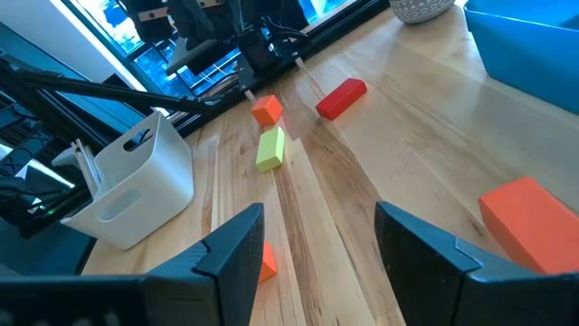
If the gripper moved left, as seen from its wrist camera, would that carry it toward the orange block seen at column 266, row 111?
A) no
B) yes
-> B
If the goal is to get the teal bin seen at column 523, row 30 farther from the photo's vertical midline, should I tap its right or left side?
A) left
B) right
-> A
